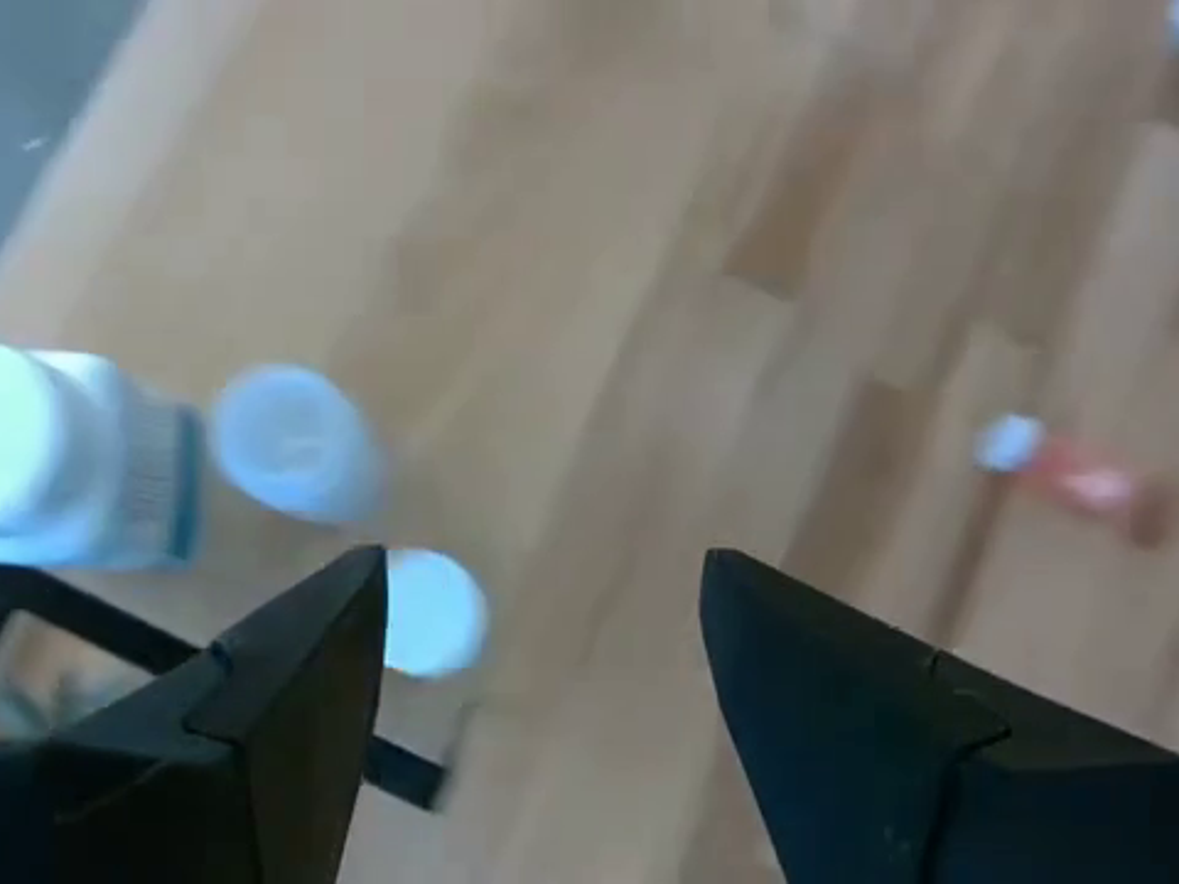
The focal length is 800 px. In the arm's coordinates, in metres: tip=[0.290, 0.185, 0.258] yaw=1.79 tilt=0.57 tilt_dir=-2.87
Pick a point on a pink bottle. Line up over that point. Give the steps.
Pink bottle: at (1052, 465)
Going straight down, the gripper lands at: (531, 615)
Offset right in the picture ≈ 0.251 m
Offset up in the picture ≈ 0.070 m
Picture right, in the arm's axes = (cos(yaw), sin(yaw)) = (cos(1.79), sin(1.79)) = (-0.217, 0.976)
Picture up, in the arm's axes = (-sin(yaw), cos(yaw)) = (-0.976, -0.217)
Move = offset right * picture right + offset up * picture up = 0.251 * (-0.217, 0.976) + 0.070 * (-0.976, -0.217) = (-0.123, 0.230) m
Target = tip + move = (0.290, 0.185) + (-0.123, 0.230) = (0.167, 0.415) m
Distance to move = sqrt((-0.123)^2 + 0.230^2) = 0.261 m
Lined up before the move (within 0.02 m)? 0.261 >= 0.02, so no
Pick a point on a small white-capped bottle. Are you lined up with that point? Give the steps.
Small white-capped bottle: at (30, 453)
Going straight down, the gripper lands at: (531, 615)
Offset right in the picture ≈ -0.103 m
Offset up in the picture ≈ 0.028 m
Picture right, in the arm's axes = (cos(yaw), sin(yaw)) = (cos(1.79), sin(1.79)) = (-0.217, 0.976)
Picture up, in the arm's axes = (-sin(yaw), cos(yaw)) = (-0.976, -0.217)
Move = offset right * picture right + offset up * picture up = -0.103 * (-0.217, 0.976) + 0.028 * (-0.976, -0.217) = (-0.005, -0.107) m
Target = tip + move = (0.290, 0.185) + (-0.005, -0.107) = (0.285, 0.078) m
Distance to move = sqrt((-0.005)^2 + (-0.107)^2) = 0.107 m
Lined up (within 0.02 m)? 0.107 >= 0.02, so no
